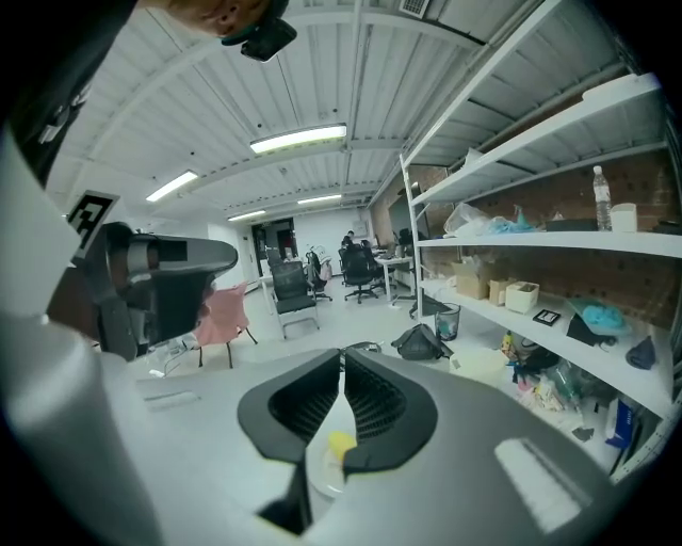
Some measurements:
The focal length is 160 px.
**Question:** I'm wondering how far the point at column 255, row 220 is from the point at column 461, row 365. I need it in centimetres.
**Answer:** ~548.4 centimetres

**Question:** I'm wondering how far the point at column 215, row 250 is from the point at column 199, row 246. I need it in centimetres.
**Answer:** ~1.5 centimetres

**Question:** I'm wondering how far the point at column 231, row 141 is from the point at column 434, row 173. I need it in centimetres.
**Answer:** ~279.6 centimetres

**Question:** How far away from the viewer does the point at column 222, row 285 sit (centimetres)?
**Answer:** ~377.8 centimetres

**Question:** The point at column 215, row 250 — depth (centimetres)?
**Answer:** ~12.7 centimetres

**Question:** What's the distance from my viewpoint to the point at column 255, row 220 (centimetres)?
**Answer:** ~448.2 centimetres

